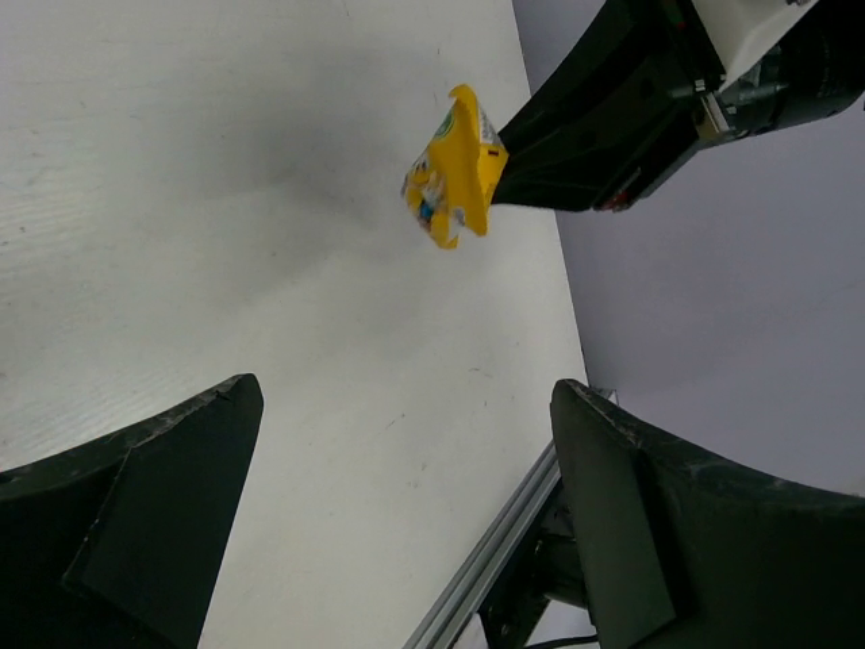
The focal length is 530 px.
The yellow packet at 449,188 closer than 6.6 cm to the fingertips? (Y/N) N
